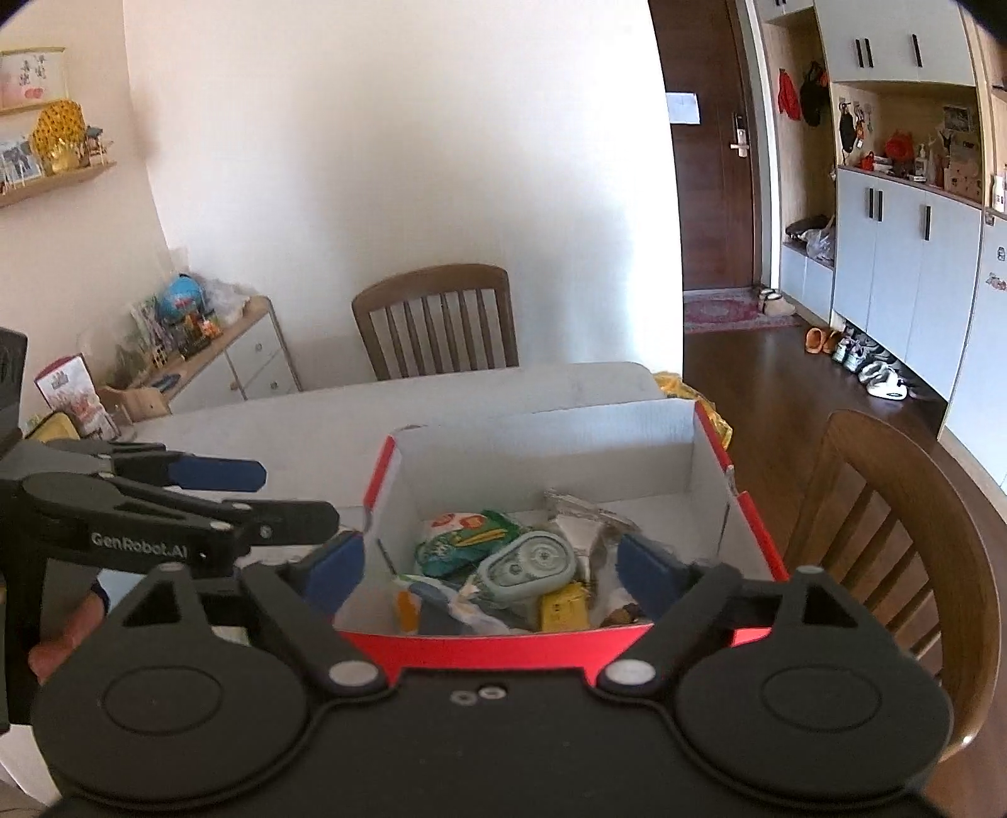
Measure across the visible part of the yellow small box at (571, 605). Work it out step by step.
Physical size ≈ 3.6 cm
Opposite edges: (538, 608), (590, 604)
Size in the image = √((590 − 538)² + (608 − 604)²) = 52 px
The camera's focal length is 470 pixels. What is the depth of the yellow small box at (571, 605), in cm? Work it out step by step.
Depth = focal length × physical size ÷ size in the image = 470 × 3.6 ÷ 52 = 32.5 cm
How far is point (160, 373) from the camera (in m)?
1.044
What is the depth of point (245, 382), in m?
1.204
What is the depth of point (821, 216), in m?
2.167
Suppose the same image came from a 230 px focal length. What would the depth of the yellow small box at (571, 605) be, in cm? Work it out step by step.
Depth = focal length × physical size ÷ size in the image = 230 × 3.6 ÷ 52 = 15.9 cm
